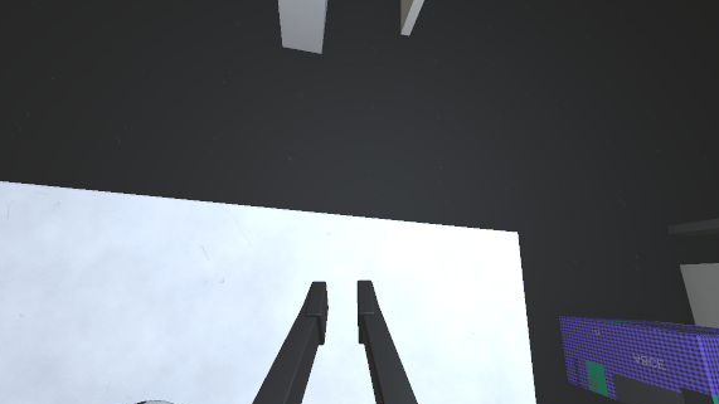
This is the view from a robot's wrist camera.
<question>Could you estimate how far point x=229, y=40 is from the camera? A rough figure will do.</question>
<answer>103 centimeters</answer>
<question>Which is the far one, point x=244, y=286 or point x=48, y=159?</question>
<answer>point x=48, y=159</answer>
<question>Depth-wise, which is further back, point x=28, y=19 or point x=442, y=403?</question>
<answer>point x=28, y=19</answer>
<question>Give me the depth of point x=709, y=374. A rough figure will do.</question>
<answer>61 centimeters</answer>
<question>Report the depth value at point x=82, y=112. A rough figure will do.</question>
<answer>85 centimeters</answer>
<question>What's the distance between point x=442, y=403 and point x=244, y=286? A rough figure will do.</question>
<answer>19 centimeters</answer>
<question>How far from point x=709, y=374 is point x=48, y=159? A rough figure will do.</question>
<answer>177 centimeters</answer>
